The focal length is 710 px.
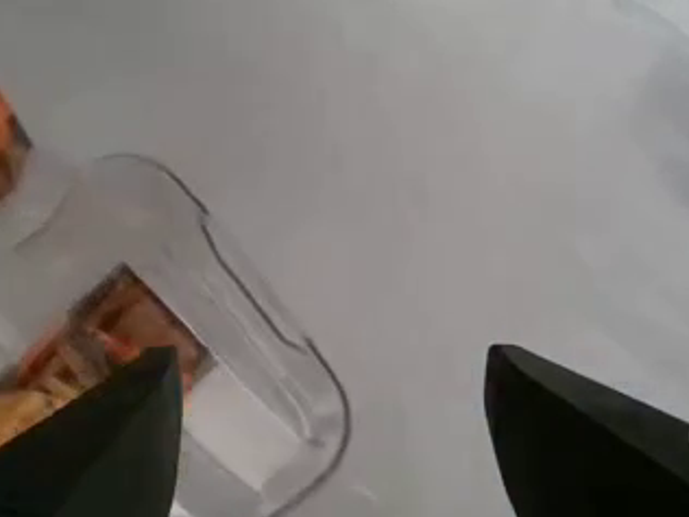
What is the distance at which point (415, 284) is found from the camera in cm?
41.3

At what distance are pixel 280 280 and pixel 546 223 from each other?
16.0 centimetres

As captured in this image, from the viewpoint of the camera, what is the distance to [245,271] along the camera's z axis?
0.41m

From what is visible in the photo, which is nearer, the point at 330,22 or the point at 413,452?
the point at 413,452

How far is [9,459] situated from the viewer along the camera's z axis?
65 mm

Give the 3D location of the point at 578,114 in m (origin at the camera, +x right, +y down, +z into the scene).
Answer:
(0.144, -0.089, 0.454)

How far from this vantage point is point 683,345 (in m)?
0.41

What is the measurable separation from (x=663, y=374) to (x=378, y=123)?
0.22m

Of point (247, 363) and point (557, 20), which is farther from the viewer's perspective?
point (557, 20)

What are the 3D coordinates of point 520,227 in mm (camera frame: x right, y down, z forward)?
(102, -18, 428)

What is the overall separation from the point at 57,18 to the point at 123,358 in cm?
25.1

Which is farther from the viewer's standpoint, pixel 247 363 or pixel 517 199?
pixel 517 199

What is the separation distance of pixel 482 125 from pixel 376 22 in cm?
10.0

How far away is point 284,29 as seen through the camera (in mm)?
467

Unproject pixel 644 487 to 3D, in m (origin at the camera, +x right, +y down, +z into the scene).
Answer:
(0.029, 0.022, 0.072)

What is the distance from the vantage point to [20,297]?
1.303 ft

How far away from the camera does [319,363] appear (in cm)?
39.5

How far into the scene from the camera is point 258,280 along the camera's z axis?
40.9 cm

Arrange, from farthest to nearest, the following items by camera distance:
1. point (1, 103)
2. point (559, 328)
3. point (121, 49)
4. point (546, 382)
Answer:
point (121, 49) > point (559, 328) > point (1, 103) > point (546, 382)

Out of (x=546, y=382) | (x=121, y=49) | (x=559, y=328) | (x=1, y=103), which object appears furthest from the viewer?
(x=121, y=49)

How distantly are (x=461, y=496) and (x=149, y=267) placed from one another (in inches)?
8.42

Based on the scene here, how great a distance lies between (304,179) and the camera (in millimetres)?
431

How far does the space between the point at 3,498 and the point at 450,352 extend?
1.165 ft
